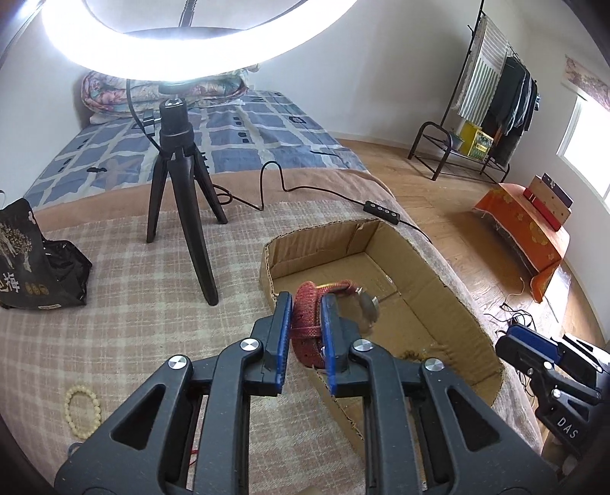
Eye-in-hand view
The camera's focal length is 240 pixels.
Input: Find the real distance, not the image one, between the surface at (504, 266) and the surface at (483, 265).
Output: The distance is about 23.4 cm.
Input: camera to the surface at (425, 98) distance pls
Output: 155.7 cm from the camera.
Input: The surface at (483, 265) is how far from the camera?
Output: 93.8 cm from the camera.
